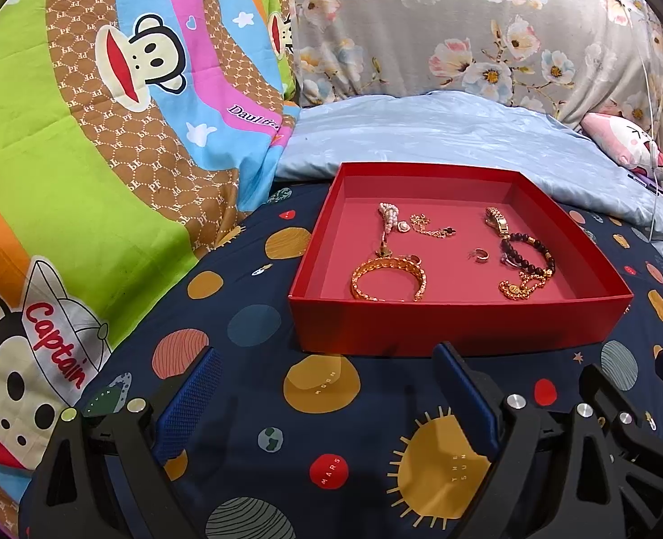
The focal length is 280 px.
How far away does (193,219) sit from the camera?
0.277 meters

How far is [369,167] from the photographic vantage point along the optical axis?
32.5cm

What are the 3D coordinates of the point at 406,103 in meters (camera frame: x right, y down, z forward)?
(0.275, -0.600, 0.853)

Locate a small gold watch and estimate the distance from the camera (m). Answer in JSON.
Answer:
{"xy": [498, 221], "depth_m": 0.262}

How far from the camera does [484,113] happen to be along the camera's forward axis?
0.768 meters

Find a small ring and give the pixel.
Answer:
(481, 256)

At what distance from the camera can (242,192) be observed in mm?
359

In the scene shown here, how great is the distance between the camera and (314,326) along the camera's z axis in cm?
15.4

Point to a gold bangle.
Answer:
(388, 278)

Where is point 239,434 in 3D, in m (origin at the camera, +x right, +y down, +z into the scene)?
(-0.051, 0.093, 0.130)

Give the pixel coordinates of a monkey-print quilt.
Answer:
(77, 154)

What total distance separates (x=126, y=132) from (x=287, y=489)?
398 millimetres

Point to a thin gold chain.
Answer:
[430,231]

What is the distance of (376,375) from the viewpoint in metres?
0.156

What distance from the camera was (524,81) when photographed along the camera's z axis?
0.713 m

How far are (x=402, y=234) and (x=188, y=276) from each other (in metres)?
0.222

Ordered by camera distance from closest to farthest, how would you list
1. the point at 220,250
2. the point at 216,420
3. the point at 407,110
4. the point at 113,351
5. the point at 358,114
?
the point at 216,420 → the point at 113,351 → the point at 220,250 → the point at 358,114 → the point at 407,110

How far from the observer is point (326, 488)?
0.345 ft

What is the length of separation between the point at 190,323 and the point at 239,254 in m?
0.096

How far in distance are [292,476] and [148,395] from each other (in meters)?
0.114

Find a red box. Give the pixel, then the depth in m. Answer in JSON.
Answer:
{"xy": [460, 323], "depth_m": 0.136}

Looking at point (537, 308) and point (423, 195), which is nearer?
point (537, 308)

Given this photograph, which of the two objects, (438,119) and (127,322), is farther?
(438,119)
